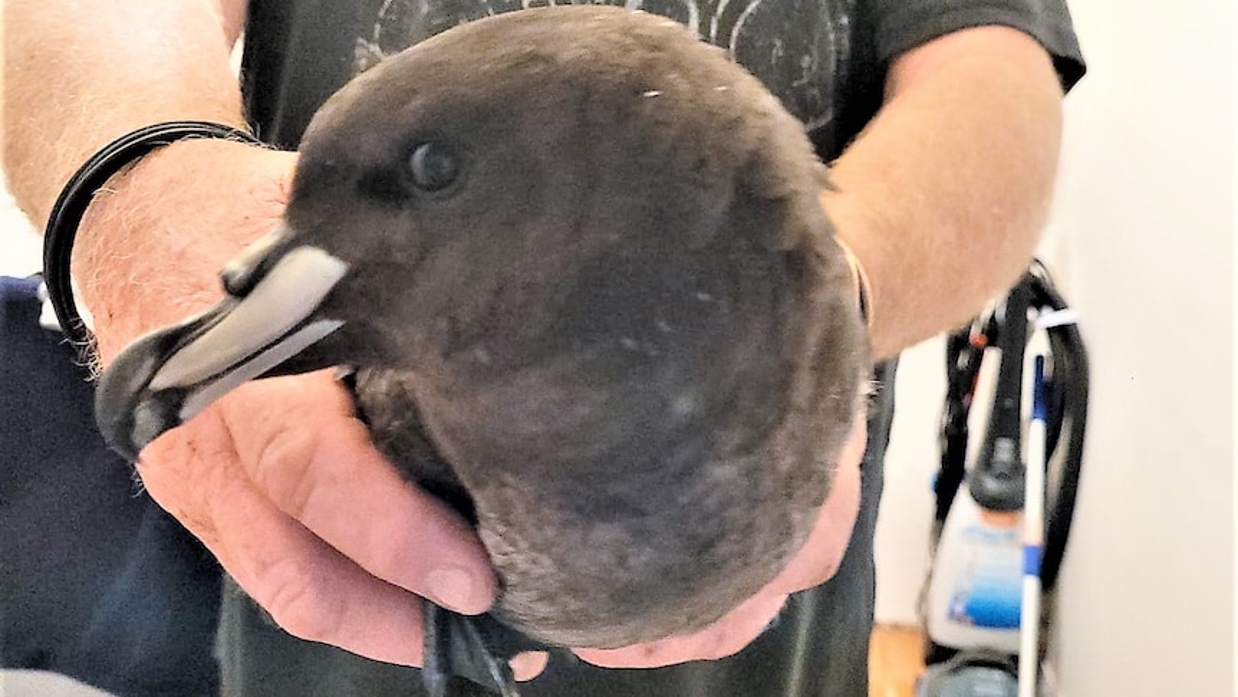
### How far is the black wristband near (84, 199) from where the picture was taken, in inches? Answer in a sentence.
The camera sees the black wristband near (84, 199) at a depth of 20.2 inches.

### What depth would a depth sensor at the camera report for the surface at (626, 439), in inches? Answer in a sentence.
The surface at (626, 439) is at a depth of 16.7 inches.

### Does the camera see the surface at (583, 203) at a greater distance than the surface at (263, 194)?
No.

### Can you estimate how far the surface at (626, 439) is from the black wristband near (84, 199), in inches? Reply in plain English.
Straight-line distance, the black wristband near (84, 199) to the surface at (626, 439): 7.5 inches.

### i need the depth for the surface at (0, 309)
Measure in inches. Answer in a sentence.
The surface at (0, 309) sits 29.8 inches from the camera.

